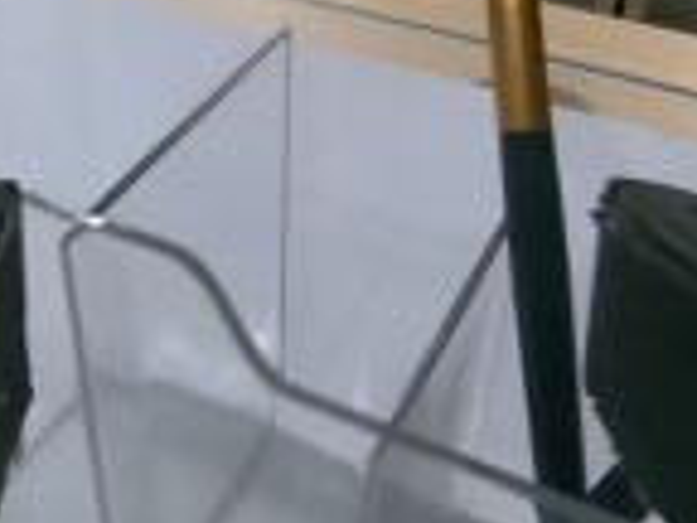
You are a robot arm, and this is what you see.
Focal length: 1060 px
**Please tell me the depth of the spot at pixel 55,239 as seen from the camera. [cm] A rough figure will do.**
12 cm

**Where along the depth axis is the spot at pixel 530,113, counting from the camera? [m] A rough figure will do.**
0.14 m

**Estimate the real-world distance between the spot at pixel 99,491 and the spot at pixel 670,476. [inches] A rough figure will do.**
4 in

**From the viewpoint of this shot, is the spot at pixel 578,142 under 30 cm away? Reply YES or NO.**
YES

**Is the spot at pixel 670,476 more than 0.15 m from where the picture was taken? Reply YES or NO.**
NO

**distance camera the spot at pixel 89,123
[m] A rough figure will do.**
0.19 m

